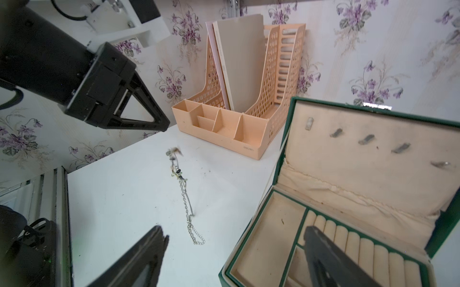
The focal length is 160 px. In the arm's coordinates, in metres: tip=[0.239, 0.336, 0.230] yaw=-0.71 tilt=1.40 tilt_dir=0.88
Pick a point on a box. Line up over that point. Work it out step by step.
Box: pixel (365, 174)
Spot straight below the gripper: below the image
Error right in the image ≈ 0.200 m
Error up in the image ≈ 0.132 m
Image right, in the arm's axes = (cos(yaw), sin(yaw)) = (cos(-0.71), sin(-0.71)) = (0.758, -0.652)
Image up, in the arm's axes = (-sin(yaw), cos(yaw)) = (0.652, 0.758)
Move = error right × image right + error up × image up = 0.200 × (0.758, -0.652) + 0.132 × (0.652, 0.758) = (0.238, -0.030) m
New position = tip + move = (0.239, 0.336) + (0.238, -0.030) = (0.477, 0.306) m
Distance to move = √(0.238² + (-0.030)²) = 0.240 m
Lined up before the move (within 0.02 m)? 0.240 ≥ 0.02, so no
